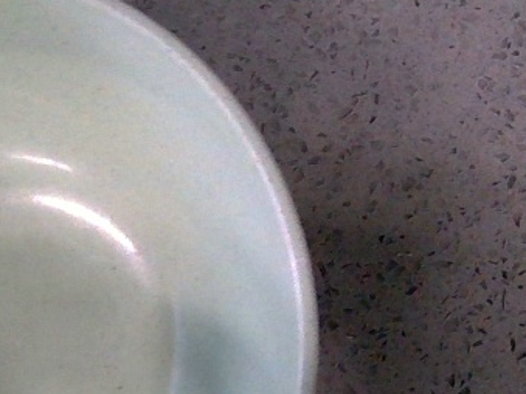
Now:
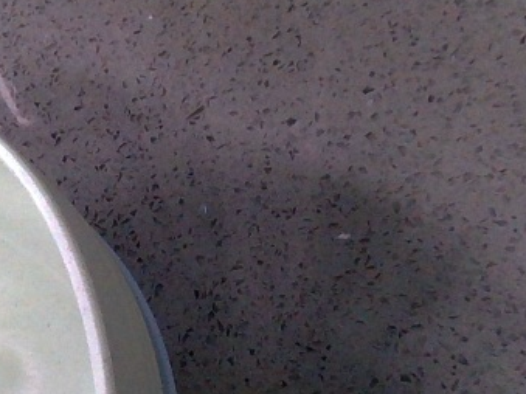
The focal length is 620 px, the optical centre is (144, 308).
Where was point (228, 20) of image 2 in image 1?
out of view
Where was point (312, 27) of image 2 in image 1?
out of view
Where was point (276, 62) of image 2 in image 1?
out of view
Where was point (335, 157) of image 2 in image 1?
out of view
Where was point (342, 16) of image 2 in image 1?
out of view
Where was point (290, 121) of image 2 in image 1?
out of view
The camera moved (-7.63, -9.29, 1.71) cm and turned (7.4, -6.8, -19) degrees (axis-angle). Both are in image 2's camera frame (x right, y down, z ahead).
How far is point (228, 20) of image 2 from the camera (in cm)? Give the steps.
In image 1: out of view, so can't triangulate
Estimated depth ~ 20.6 cm
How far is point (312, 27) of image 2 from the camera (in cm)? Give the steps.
In image 1: out of view, so can't triangulate
Estimated depth ~ 19.9 cm
